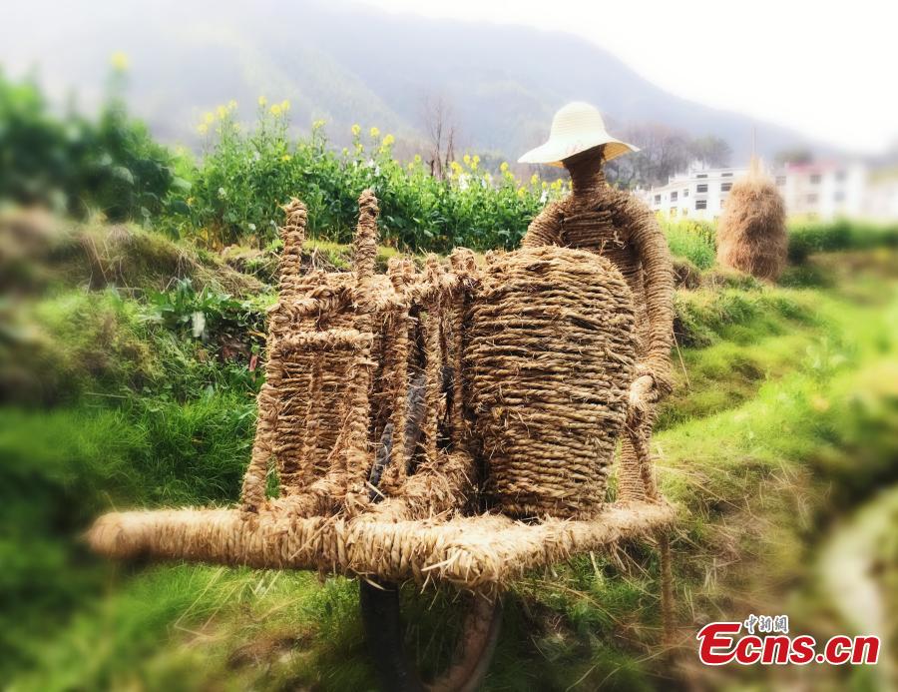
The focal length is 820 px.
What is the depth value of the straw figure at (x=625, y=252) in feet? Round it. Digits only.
9
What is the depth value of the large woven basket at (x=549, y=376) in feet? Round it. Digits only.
6
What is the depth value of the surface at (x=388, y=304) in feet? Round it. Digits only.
6
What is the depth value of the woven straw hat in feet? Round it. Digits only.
9
